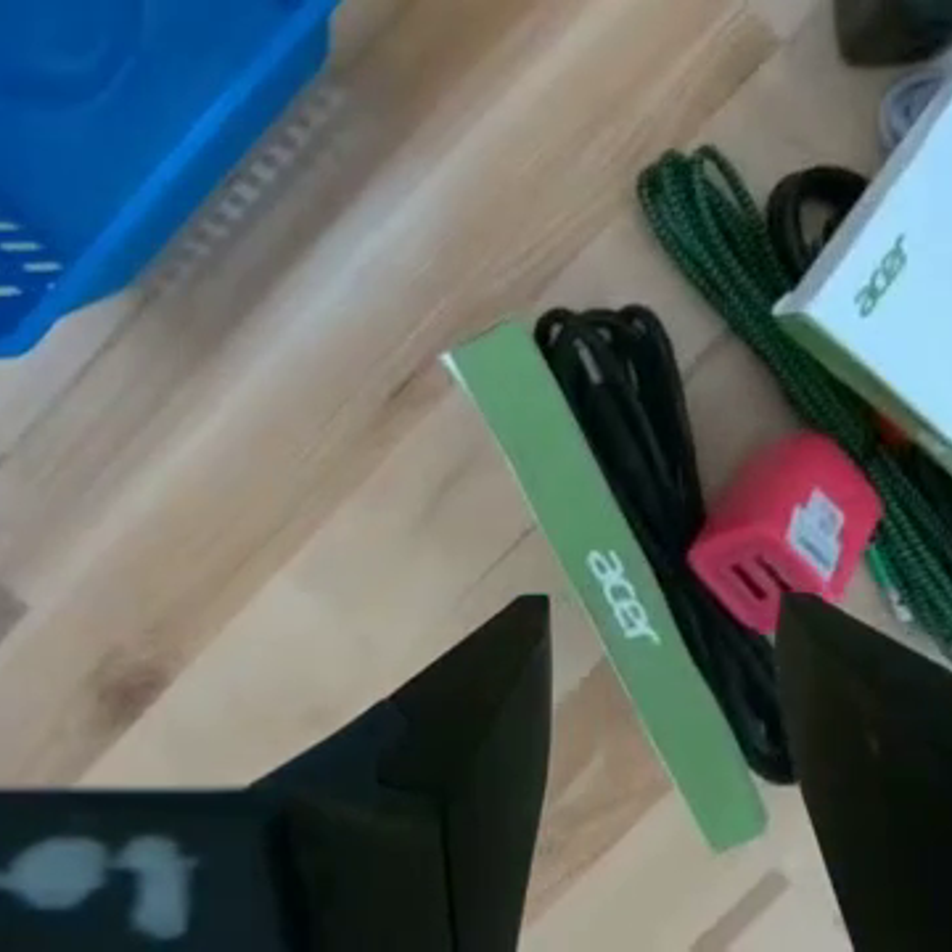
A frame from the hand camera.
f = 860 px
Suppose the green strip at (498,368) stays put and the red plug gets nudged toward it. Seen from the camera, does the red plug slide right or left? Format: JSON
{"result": "left"}
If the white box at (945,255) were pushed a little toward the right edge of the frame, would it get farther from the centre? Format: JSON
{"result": "yes"}
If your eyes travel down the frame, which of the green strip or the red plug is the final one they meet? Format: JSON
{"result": "the red plug"}
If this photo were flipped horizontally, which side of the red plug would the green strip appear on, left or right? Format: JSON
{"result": "right"}
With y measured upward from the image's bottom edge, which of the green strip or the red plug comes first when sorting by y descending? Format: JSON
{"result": "the green strip"}
